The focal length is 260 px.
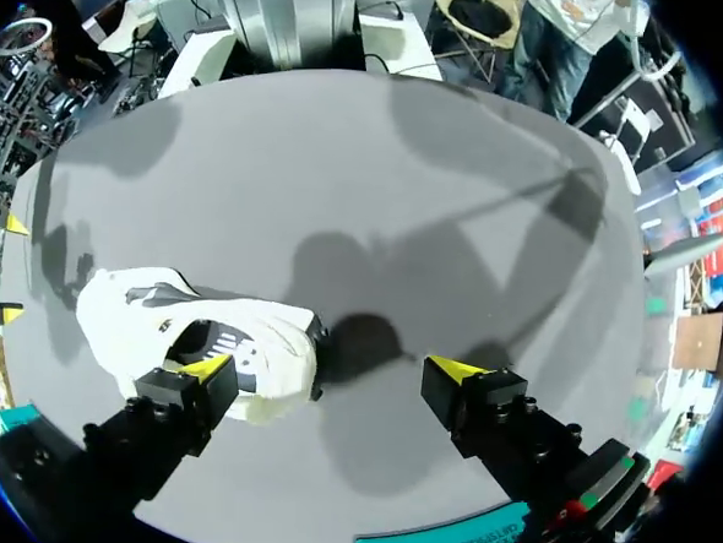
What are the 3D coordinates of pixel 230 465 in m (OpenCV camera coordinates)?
(-0.142, 0.222, 0.204)

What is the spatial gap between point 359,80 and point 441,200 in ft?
0.62

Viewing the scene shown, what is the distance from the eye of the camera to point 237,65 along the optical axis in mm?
505

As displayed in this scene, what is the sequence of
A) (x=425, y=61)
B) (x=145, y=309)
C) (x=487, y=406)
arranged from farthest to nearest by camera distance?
(x=425, y=61) > (x=145, y=309) > (x=487, y=406)

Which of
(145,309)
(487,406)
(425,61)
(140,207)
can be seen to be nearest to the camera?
(487,406)

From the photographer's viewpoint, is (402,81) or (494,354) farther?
(402,81)

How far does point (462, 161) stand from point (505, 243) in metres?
0.11

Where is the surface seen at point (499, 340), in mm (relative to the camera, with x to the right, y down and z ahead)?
(153, 76, 251)

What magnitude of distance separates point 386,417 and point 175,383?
221mm

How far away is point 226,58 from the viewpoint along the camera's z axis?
1.612 ft

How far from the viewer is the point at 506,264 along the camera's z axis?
26.2 centimetres

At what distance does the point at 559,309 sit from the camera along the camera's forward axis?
265 millimetres

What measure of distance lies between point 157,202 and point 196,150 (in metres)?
0.08

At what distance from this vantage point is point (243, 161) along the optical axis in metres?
0.24

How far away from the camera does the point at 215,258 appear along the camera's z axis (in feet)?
0.75

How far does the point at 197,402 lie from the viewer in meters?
0.06

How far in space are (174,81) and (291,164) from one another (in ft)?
2.29

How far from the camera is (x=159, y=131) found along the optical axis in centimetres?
23.4

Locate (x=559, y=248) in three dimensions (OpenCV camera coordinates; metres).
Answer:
(0.269, -0.029, 0.275)

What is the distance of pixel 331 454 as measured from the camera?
22.0 cm

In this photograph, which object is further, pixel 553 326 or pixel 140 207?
pixel 553 326

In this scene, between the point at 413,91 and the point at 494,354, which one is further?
the point at 413,91

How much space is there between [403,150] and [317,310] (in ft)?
0.63
